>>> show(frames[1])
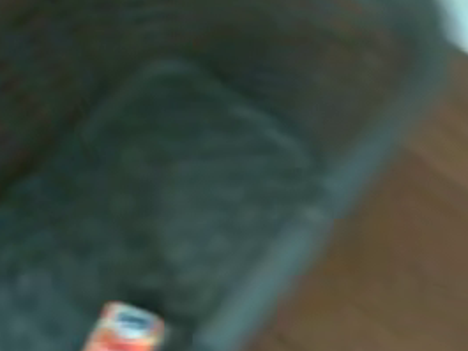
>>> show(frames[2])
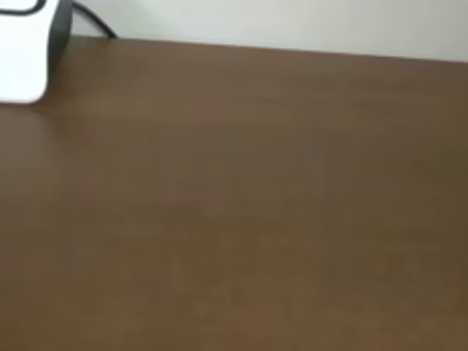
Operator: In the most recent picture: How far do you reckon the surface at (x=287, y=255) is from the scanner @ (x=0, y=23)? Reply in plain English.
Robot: Best guess: 10.6 in.
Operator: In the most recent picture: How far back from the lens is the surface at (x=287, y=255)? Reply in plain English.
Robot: 14.9 in.
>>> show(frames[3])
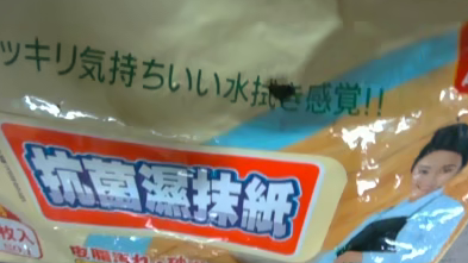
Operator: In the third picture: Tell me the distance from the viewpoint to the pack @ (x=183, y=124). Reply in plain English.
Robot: Depth: 3.8 in.
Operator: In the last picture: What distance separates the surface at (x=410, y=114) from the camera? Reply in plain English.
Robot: 3.6 in from the camera.
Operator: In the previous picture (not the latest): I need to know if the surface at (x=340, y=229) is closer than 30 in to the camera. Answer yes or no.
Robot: Yes.
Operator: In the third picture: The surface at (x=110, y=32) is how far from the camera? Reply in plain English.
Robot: 3.6 in from the camera.
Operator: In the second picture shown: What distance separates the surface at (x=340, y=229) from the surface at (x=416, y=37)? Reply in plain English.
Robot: That's roughly 11.9 in.
